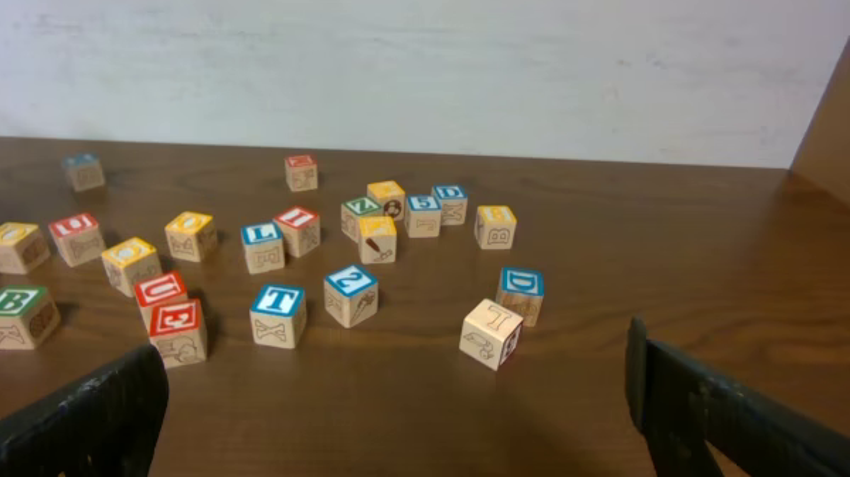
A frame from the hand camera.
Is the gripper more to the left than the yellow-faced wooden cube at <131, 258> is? No.
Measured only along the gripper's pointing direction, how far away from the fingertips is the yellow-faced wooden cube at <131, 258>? Something like 23.0 cm.
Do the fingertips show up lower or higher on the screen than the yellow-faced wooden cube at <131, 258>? The fingertips are lower in the camera image.
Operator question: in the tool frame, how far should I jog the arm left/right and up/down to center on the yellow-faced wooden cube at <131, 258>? Move 20.0 cm left and 9.9 cm down.
